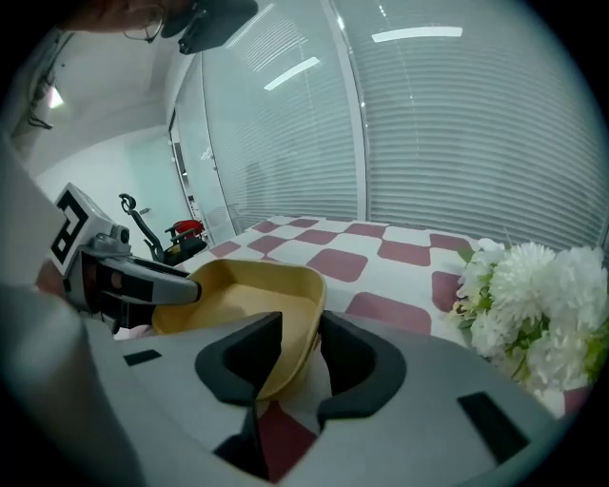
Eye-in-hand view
The camera is separated from pixel <394, 151> by 13.5 inches.
The camera is separated from pixel <180, 212> by 86.9 inches.
The camera is separated from pixel <241, 245> by 13.3 inches.
The camera is separated from pixel <404, 284> by 6.2 inches.
The camera is separated from pixel <235, 214> by 42.2 inches.
